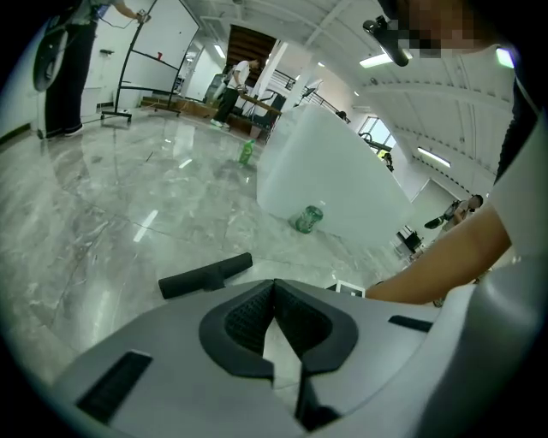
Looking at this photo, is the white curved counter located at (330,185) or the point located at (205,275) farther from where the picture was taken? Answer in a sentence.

It would be the white curved counter.

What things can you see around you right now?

I can see a shiny tiled floor, two green bottles, a black T-shaped object, a large white block-like structure, a whiteboard on a wheeled stand, several people and my dark gripper jaws.

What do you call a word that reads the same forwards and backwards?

A word that reads the same in both directions is called a palindrome.

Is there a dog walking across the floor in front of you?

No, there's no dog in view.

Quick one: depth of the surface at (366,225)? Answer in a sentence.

It's about 89.1 cm away.

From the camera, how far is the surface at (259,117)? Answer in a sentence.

The surface at (259,117) sits about 309.6 cm away.

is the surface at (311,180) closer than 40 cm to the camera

No.

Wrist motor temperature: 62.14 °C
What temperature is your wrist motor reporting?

My wrist motor is reporting 62.14 °C.

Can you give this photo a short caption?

A gripper's-eye view of a bright indoor space with a shiny tiled floor, a few people and green bottles.

